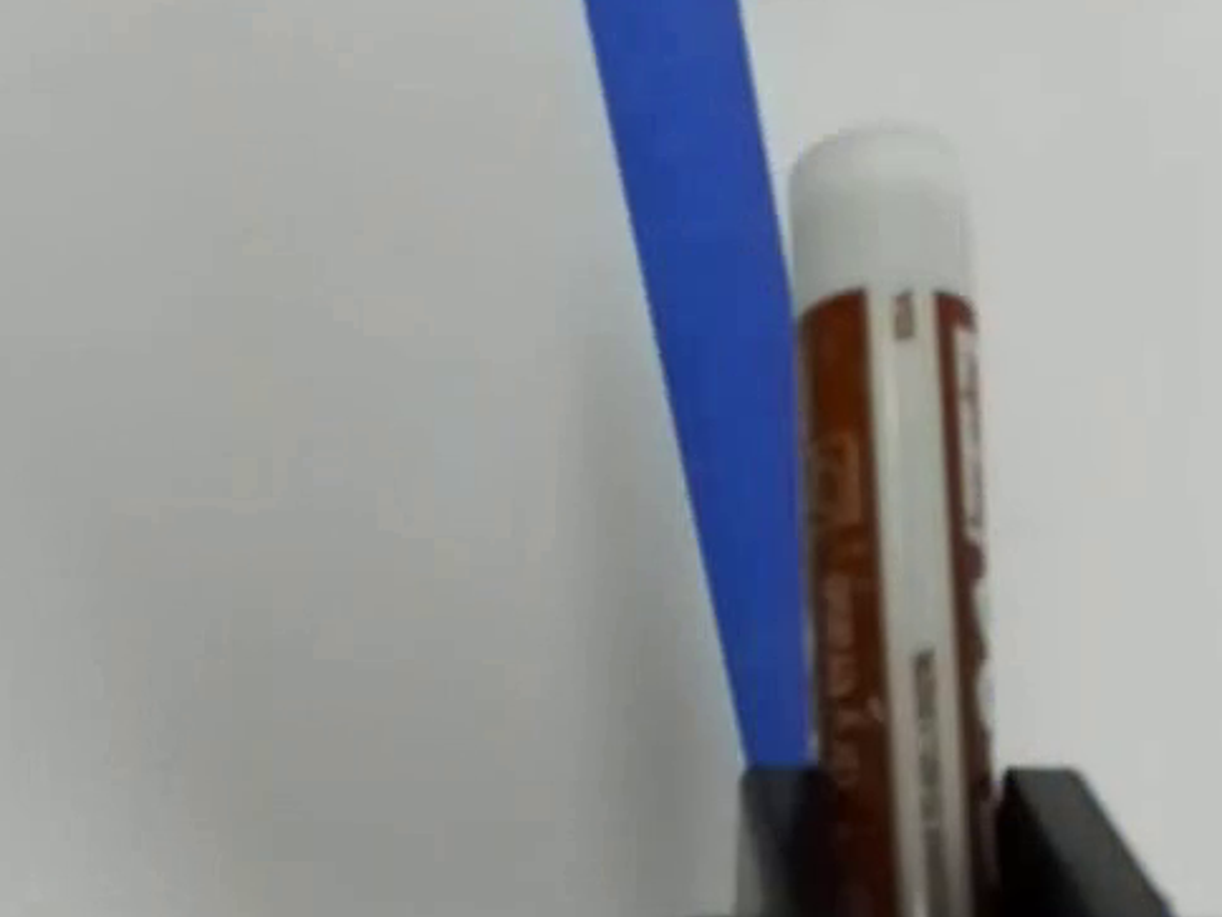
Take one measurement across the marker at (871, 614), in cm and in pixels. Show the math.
Physical size ≈ 1.5 cm
Edge pixels: (808, 618), (982, 609)
Size in pixels = √((982 - 808)² + (618 - 609)²) = 174 px
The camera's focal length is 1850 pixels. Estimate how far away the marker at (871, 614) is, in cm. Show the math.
Depth = focal length · physical size / size in pixels = 1850 · 1.5 / 174 = 15.9 cm
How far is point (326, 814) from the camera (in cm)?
35.6
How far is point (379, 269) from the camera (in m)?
0.308
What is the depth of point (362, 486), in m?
0.325
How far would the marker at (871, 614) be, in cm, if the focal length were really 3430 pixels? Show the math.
Depth = focal length · physical size / size in pixels = 3430 · 1.5 / 174 = 29.6 cm
